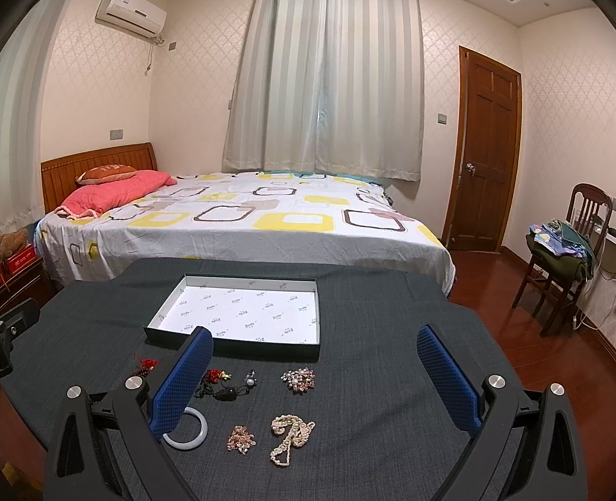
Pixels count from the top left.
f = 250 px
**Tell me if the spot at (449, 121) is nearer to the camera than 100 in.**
yes

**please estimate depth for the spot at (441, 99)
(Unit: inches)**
about 66.5 in

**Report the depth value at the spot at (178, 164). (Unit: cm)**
about 207.8 cm

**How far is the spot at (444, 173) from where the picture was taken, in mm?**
about 1961 mm

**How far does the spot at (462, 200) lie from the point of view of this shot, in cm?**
about 200.4 cm

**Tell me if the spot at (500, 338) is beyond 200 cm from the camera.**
no

